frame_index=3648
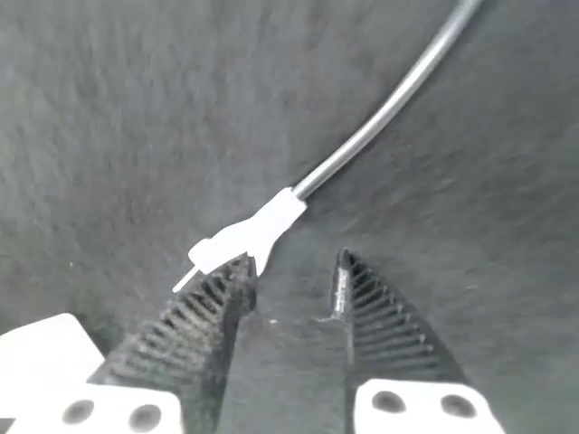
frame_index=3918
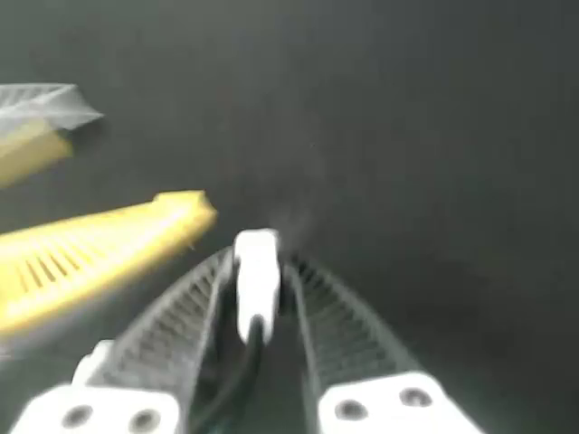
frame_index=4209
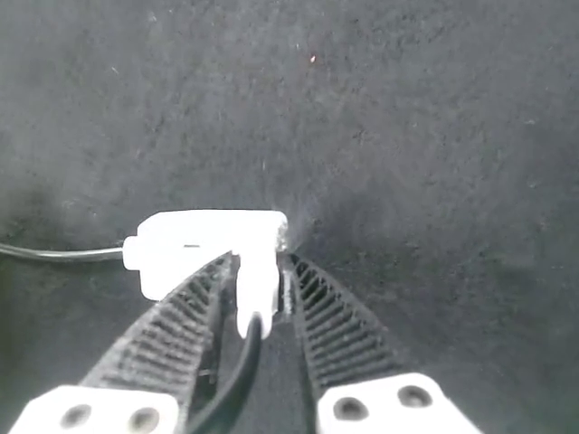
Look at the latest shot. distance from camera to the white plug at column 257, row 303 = 11.4 cm
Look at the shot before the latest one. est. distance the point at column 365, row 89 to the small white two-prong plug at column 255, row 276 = 17.7 cm
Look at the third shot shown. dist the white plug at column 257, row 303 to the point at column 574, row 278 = 11.4 cm
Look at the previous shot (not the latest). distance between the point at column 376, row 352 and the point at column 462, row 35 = 24.3 cm
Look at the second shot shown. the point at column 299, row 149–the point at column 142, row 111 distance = 11.0 cm
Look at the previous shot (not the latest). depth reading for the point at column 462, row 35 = 26.2 cm
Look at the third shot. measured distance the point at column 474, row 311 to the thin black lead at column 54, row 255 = 15.7 cm
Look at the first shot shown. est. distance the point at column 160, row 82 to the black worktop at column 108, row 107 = 2.0 cm
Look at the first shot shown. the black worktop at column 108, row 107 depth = 13.2 cm
